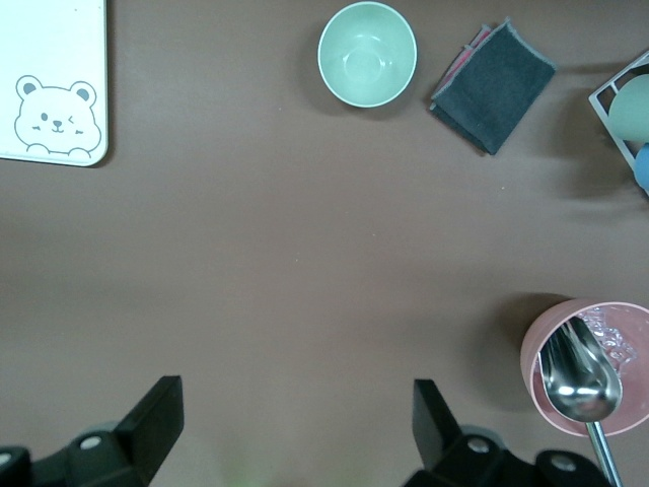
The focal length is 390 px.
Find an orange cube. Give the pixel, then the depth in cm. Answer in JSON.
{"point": null, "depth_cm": null}

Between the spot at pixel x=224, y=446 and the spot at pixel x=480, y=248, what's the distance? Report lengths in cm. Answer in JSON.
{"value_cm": 50}

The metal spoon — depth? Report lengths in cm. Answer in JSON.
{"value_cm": 54}

